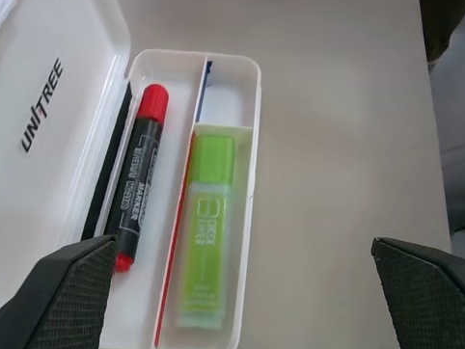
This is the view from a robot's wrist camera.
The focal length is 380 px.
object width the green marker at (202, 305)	2 cm
